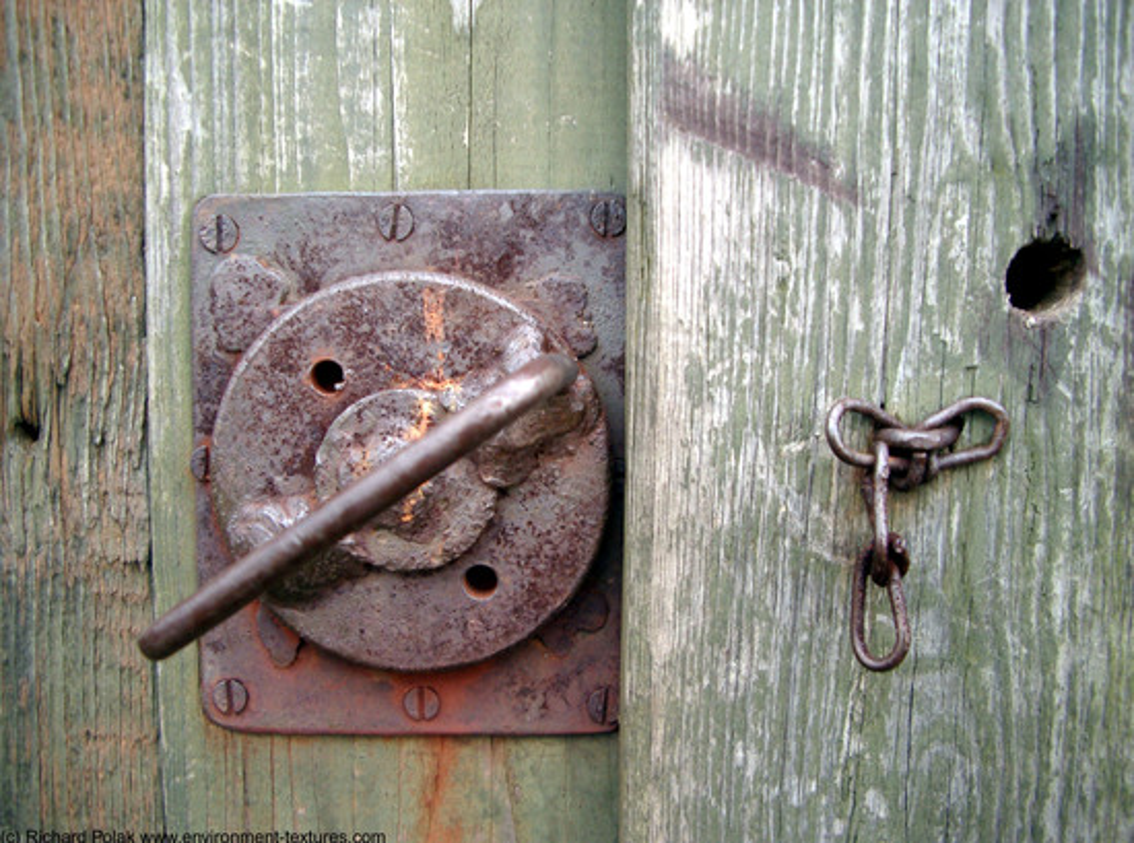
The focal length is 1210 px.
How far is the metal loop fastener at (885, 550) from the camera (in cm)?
35.0
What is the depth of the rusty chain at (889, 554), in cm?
35.0
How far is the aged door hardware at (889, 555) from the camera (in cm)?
35.0
